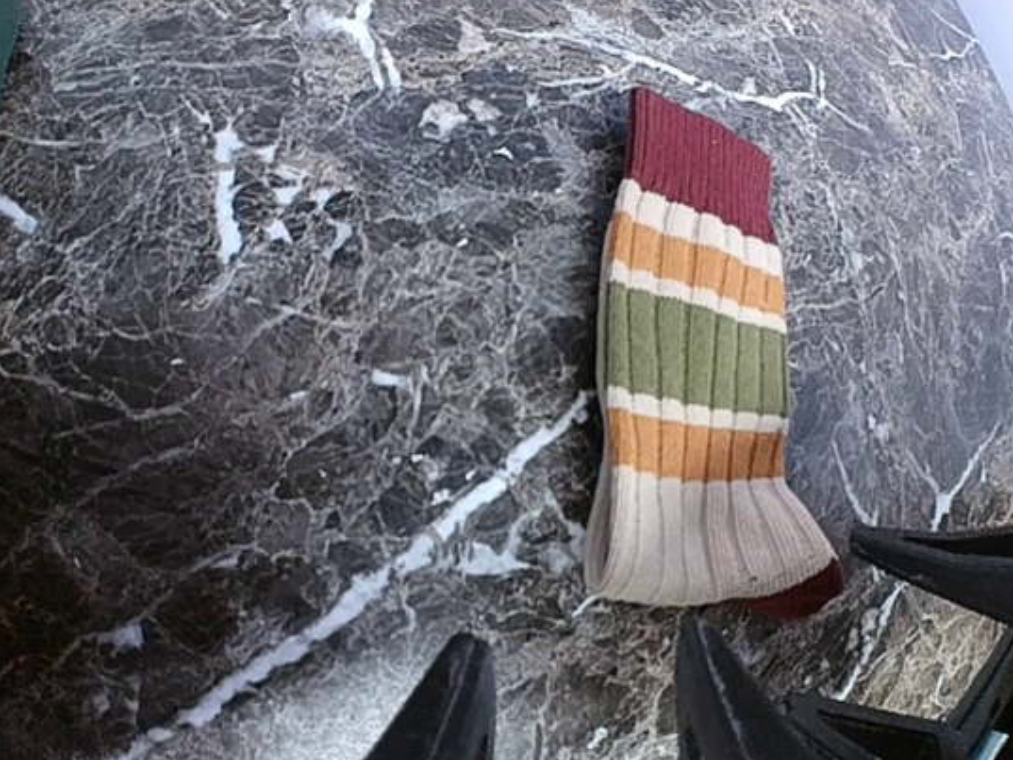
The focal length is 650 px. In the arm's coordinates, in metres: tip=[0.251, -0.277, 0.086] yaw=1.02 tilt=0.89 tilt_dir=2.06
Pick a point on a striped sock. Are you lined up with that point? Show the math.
Striped sock: pixel (697, 519)
Spot straight below the gripper: (424, 597)
Error right in the picture ≈ 0.080 m
Error up in the picture ≈ 0.020 m
Picture right, in the arm's axes = (cos(yaw), sin(yaw)) = (cos(1.02), sin(1.02)) = (0.523, 0.852)
Picture up, in the arm's axes = (-sin(yaw), cos(yaw)) = (-0.852, 0.523)
Move = error right × picture right + error up × picture up = 0.080 × (0.523, 0.852) + 0.020 × (-0.852, 0.523) = (0.025, 0.079) m
Goal = tip + move = (0.251, -0.277) + (0.025, 0.079) = (0.276, -0.198) m
Length of the move = √(0.025² + 0.079²) = 0.083 m
Lined up (within 0.02 m)? 0.083 ≥ 0.02, so no
